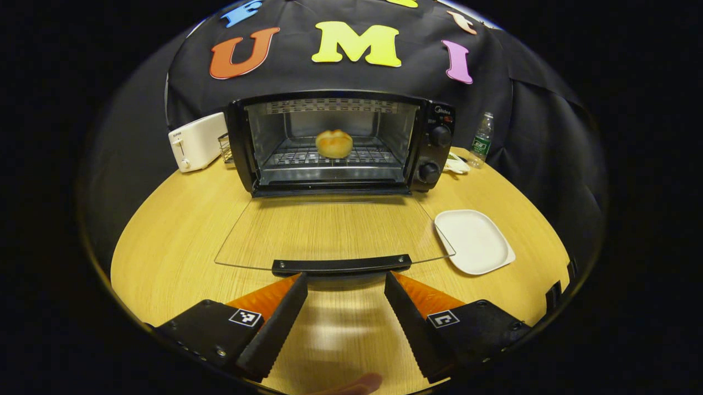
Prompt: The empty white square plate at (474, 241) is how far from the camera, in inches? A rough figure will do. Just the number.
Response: 8

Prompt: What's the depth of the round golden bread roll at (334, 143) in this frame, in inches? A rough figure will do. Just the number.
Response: 11

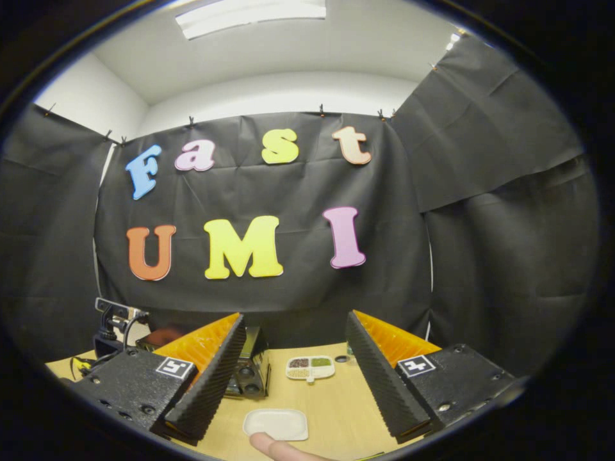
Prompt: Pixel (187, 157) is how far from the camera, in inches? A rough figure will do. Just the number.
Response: 36

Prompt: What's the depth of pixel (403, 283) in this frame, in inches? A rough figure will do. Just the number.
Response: 37

